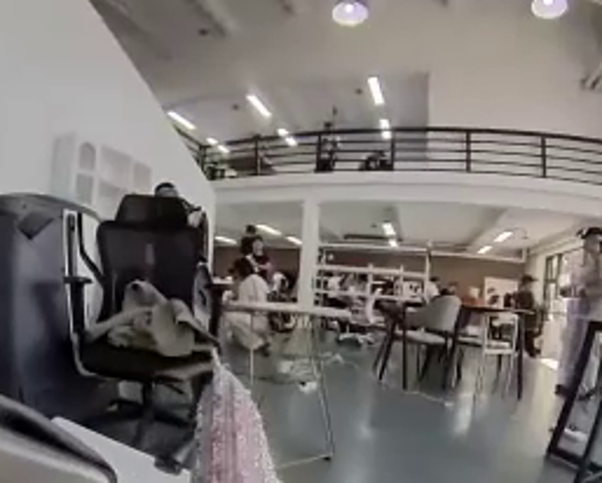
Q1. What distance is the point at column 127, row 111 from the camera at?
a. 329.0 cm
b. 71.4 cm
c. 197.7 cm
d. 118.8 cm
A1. a. 329.0 cm

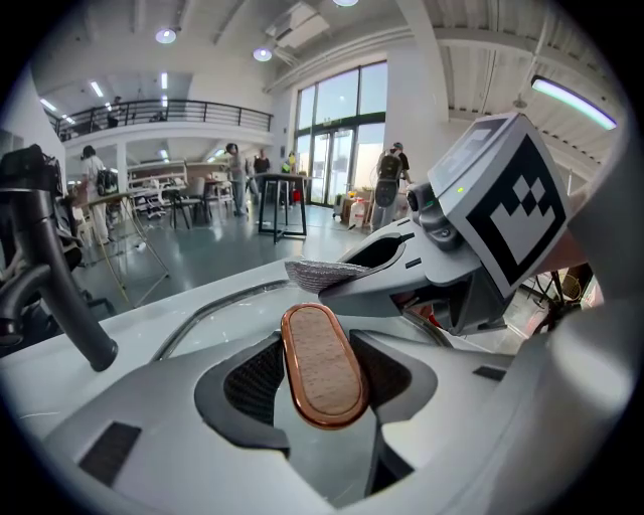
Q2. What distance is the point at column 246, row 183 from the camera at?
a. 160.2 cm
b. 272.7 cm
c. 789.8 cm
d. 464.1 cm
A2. b. 272.7 cm

